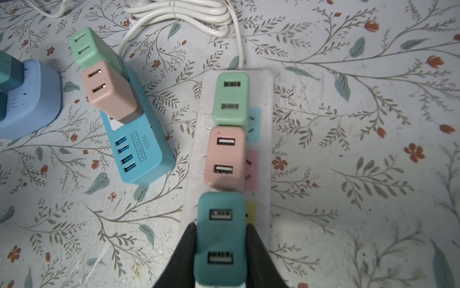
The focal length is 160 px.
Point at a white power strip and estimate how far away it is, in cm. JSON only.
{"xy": [256, 193], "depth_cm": 14.1}
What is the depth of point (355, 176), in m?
0.159
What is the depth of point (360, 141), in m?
0.167
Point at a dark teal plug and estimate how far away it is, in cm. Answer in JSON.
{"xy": [221, 264], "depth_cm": 7.8}
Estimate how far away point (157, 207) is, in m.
0.181
